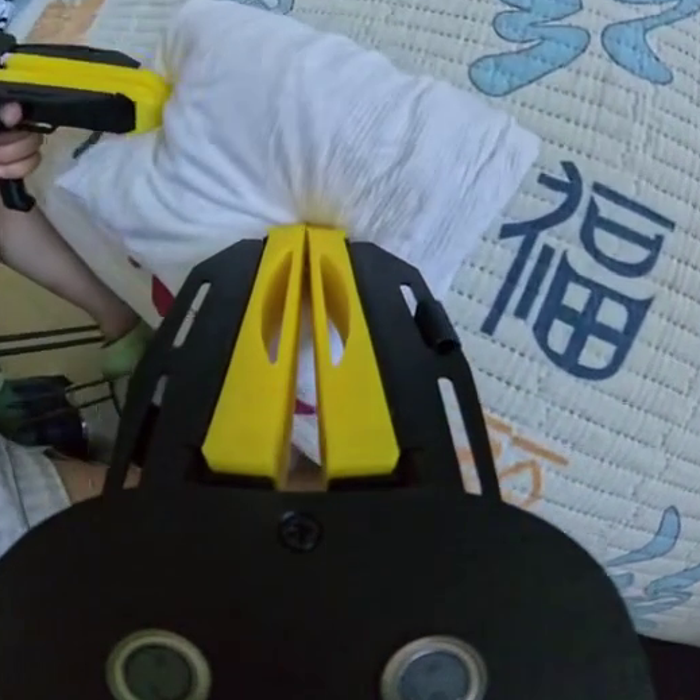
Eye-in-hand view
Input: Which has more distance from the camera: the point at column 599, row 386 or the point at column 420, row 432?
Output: the point at column 599, row 386
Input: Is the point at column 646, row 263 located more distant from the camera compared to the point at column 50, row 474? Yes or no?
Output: no
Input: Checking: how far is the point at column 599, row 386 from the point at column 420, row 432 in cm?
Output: 15.0 centimetres
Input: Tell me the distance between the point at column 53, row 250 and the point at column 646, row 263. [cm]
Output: 72.1 centimetres
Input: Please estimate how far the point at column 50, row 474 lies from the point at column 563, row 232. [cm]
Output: 45.0 centimetres
